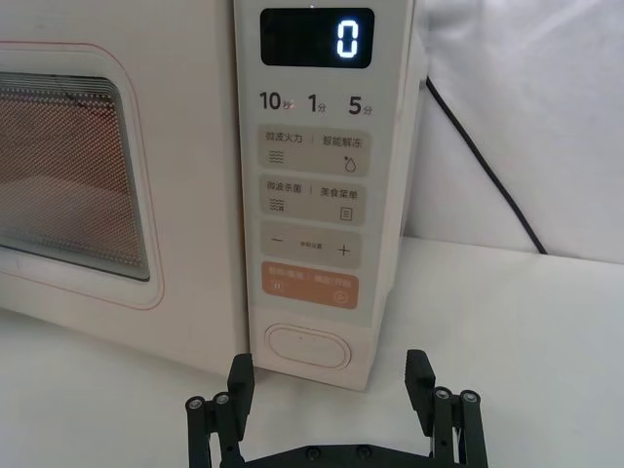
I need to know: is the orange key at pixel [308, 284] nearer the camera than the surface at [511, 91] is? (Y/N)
Y

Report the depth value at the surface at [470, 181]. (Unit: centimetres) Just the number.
46.1

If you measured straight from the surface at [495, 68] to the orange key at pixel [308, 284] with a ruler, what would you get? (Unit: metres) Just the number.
0.332

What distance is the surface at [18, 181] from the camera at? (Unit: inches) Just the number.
10.6

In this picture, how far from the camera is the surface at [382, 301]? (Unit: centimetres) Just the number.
26.0

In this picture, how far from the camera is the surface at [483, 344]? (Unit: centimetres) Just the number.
31.5

